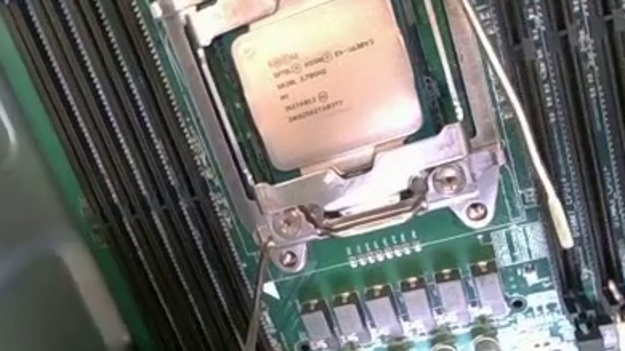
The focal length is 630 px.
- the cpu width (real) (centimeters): 4.4
